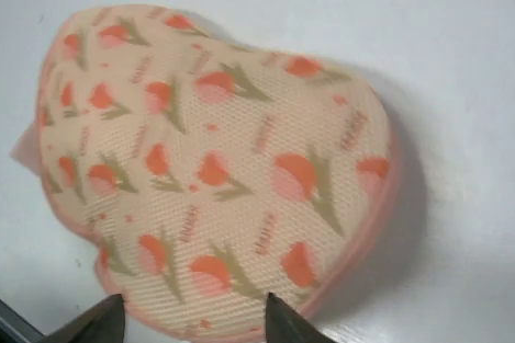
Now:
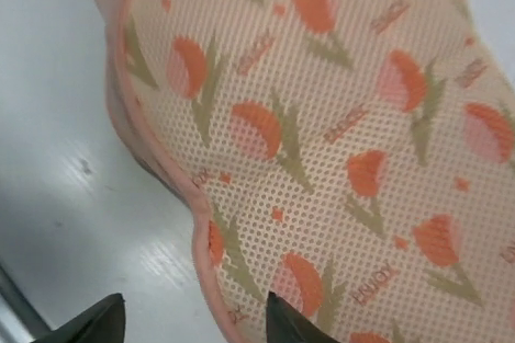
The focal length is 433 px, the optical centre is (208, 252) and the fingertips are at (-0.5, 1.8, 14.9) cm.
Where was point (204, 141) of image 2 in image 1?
[85, 202]
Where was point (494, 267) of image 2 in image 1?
[253, 164]
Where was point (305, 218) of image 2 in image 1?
[141, 210]
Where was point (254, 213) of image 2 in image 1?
[119, 226]
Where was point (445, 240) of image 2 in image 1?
[217, 167]
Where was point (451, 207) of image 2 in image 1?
[213, 146]
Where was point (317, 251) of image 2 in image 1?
[153, 224]
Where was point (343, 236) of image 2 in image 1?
[162, 206]
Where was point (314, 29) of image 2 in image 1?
[104, 107]
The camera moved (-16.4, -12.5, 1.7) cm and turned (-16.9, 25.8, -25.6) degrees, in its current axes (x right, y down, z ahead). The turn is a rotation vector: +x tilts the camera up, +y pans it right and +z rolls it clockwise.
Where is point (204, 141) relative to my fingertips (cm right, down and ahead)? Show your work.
In image 1: (85, 202)
Lens distortion: small
Corrected for the turn = (85, 202) rotated by (16.9, -25.8, 25.6) degrees = (-115, -96)
Parallax in x = -115 − 204 = -319 px
Pixels from centre = -115 − 208 = -323 px
Depth = (focal length × move right − pixels from centre × move ahead) ÷ parallax = (433 × (-16.4) − (-323) × 1.7) ÷ (-319) = (-7101.2 − (-549.1)) ÷ (-319) = -6552.1 ÷ (-319) = 20.5 cm
Right of the camera = (x − centre x) × depth ÷ focal length = (204 − 208) × 20.5 ÷ 433 = -0.2 cm
Down from the camera = (y − centre y) × depth ÷ focal length = (141 − 252) × 20.5 ÷ 433 = -5.3 cm
Offset = (right, down, depth) − fingertips = (-0.2, -5.3, 20.5) − (-0.5, 1.8, 14.9) = (0.3, -7.1, 5.6) cm
Between the fingers? no
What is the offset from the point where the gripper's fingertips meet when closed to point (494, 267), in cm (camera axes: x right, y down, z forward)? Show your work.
In image 1: (253, 164)
Lens distortion: small
Corrected for the turn = (253, 164) rotated by (16.9, -25.8, 25.6) degrees = (123, 1)
Parallax in x = 123 − 494 = -371 px
Pixels from centre = 123 − 208 = -85 px
Depth = (focal length × move right − pixels from centre × move ahead) ÷ parallax = (433 × (-16.4) − (-85) × 1.7) ÷ (-371) = (-7101.2 − (-144.5)) ÷ (-371) = -6956.7 ÷ (-371) = 18.8 cm
Right of the camera ≈ 12.6 cm
Down from the camera ≈ 0.7 cm
Offset = (right, down, depth) − fingertips = (12.6, 0.7, 18.8) − (-0.5, 1.8, 14.9) = (13.1, -1.1, 3.9) cm
Between the fingers? no
